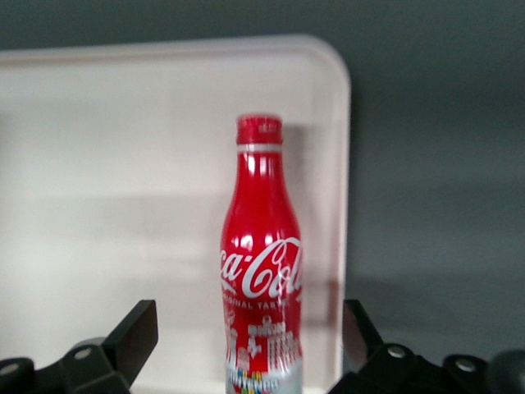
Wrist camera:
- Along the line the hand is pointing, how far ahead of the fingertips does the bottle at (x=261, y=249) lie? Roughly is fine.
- 3 centimetres
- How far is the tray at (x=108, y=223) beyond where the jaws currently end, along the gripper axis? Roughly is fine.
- 11 centimetres
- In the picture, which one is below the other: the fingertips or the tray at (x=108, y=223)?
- the fingertips
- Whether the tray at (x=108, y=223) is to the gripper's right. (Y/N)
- N
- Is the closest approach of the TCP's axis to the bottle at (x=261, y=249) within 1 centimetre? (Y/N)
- N
